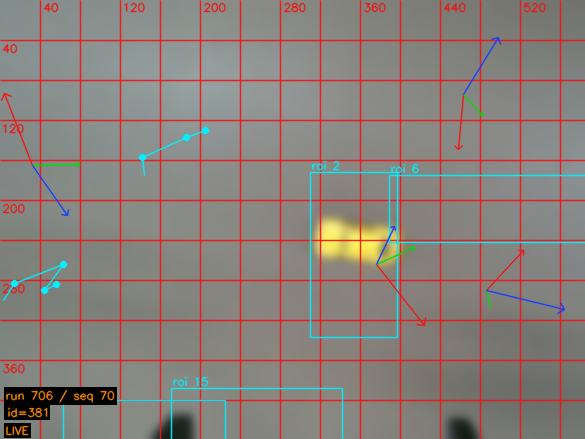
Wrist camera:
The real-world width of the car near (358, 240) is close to 4.5 centimeters.
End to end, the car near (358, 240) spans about 10.7 centimeters.
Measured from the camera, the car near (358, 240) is 51.5 centimeters away.
